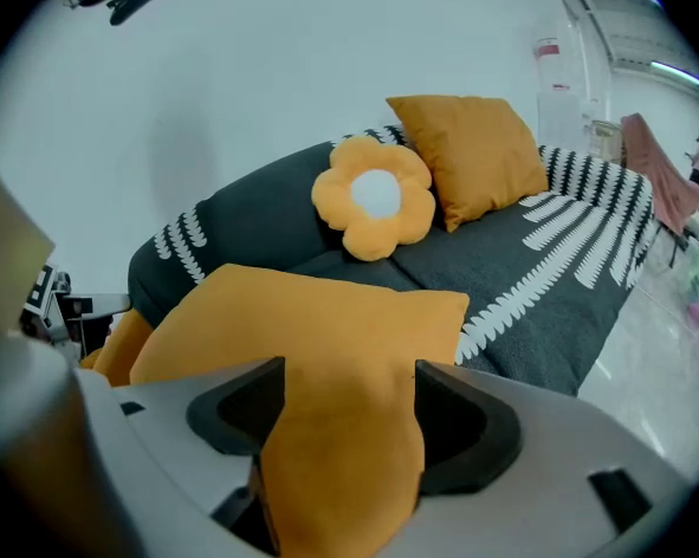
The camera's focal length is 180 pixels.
The depth of point (439, 122) is 0.307 m.
Along the camera's viewing axis, point (509, 355) is 0.173 m out.
Looking at point (504, 324) and point (246, 134), the camera sits closer to point (504, 324).
The 3D distance between point (246, 134) and point (439, 122) comes to 0.488 m.
The camera is separated from point (420, 235) by 0.412 m.
The 3D distance between point (217, 241) and point (420, 235) comes to 0.531 m.
The range from the camera to point (407, 244) is 0.424 m.
